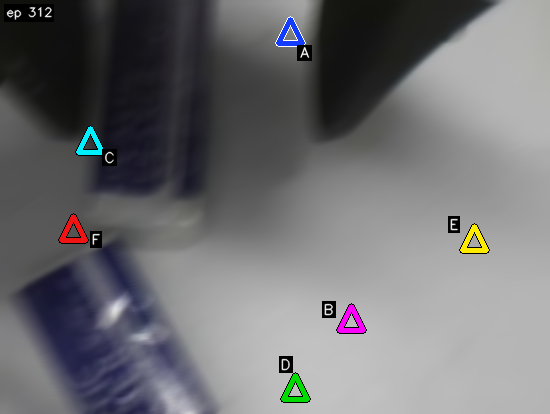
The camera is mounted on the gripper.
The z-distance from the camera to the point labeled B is 12.9 cm.
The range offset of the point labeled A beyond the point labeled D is 2.3 cm.
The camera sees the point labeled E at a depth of 13.8 cm.
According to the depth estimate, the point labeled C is 13.2 cm from the camera.
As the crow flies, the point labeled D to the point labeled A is 7.4 cm.
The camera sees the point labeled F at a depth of 12.6 cm.
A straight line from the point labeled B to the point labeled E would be 3.1 cm long.
